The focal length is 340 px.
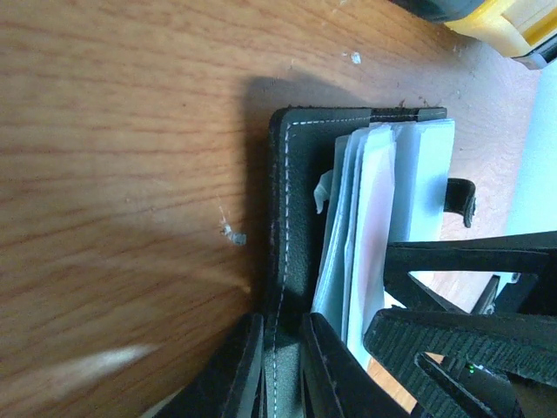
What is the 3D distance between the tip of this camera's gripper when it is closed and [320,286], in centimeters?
1.8

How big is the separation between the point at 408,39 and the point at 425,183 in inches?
2.41

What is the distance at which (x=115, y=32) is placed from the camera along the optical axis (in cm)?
5.5

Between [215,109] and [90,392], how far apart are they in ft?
0.201

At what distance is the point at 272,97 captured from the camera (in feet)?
0.283

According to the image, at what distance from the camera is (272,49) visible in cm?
8.3

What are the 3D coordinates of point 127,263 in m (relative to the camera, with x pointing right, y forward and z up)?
(-0.028, 0.065, -0.010)

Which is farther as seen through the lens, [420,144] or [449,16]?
[420,144]

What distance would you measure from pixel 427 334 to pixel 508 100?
0.370 metres

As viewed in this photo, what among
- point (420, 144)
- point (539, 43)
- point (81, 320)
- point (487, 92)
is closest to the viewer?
point (81, 320)

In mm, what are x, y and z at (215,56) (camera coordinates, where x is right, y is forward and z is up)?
(-13, 71, 32)

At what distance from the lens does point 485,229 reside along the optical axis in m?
0.414

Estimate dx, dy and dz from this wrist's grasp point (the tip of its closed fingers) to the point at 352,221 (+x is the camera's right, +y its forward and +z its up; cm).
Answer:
(2.1, 0.6, 3.1)

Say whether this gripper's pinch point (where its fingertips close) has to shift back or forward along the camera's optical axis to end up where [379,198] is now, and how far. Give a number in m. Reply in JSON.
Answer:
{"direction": "forward", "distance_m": 0.021}

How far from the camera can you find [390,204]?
0.131m

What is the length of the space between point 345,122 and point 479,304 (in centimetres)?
52.0

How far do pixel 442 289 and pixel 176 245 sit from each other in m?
0.280

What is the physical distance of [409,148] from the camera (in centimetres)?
13.7

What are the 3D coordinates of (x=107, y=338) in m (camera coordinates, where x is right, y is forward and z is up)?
(-0.032, 0.064, -0.024)

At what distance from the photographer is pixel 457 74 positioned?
0.665ft

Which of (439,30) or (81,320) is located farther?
(439,30)

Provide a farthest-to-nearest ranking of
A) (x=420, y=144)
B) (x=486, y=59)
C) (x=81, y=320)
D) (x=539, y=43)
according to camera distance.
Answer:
(x=486, y=59) → (x=539, y=43) → (x=420, y=144) → (x=81, y=320)

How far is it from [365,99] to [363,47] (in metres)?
0.018

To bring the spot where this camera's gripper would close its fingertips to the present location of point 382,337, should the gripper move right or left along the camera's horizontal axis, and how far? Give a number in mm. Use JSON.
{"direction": "right", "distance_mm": 31}

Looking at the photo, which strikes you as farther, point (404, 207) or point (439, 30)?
point (439, 30)

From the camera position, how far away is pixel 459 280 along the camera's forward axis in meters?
0.346

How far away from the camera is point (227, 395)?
57 millimetres
